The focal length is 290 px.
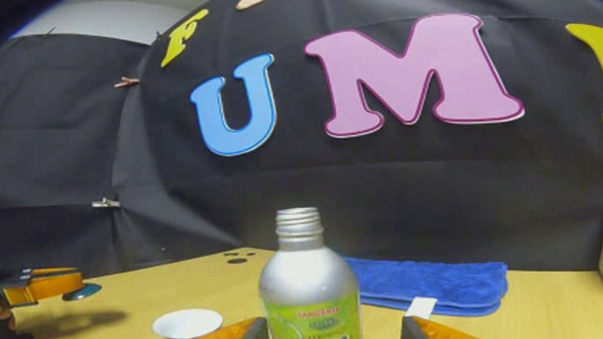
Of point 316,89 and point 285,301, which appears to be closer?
point 285,301

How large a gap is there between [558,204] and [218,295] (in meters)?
0.643

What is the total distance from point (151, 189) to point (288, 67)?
0.652 metres

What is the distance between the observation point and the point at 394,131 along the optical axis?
491 mm

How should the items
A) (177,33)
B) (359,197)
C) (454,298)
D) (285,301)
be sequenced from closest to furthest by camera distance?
(285,301)
(454,298)
(359,197)
(177,33)

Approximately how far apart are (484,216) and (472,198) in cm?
4.4

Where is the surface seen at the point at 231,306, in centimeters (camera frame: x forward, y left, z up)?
(40.6, 12.4, -25.1)

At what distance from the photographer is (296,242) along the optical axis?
16.5cm

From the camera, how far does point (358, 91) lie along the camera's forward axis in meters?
0.520

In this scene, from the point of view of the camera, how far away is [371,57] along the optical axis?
1.635 feet

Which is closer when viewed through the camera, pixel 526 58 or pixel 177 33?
pixel 526 58

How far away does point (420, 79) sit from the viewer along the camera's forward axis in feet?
1.491

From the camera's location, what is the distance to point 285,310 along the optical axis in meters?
0.149

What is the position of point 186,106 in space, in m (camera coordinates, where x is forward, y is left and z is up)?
(0.793, 0.349, 0.229)

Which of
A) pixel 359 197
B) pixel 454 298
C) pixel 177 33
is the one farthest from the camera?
pixel 177 33

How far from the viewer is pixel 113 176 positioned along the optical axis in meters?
0.929

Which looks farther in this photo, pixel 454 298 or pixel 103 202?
pixel 103 202

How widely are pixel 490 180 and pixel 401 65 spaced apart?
28.1 centimetres

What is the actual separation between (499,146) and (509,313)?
0.304 meters

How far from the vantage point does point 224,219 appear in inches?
29.99

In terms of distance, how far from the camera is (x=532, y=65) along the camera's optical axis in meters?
0.336

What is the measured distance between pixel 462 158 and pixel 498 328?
0.316 metres

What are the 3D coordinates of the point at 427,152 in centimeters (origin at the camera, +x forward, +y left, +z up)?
(46.2, -21.8, 4.1)
